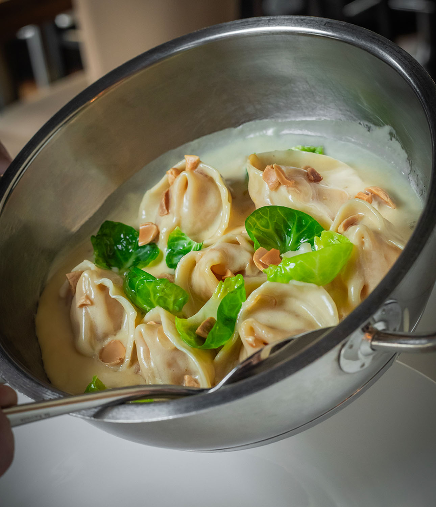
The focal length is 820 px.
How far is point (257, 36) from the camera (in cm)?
47.7
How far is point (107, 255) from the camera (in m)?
0.48
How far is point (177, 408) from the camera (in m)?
0.33
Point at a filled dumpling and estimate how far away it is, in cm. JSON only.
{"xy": [301, 183], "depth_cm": 46.0}
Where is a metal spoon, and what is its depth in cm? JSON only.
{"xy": [160, 391], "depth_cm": 35.0}
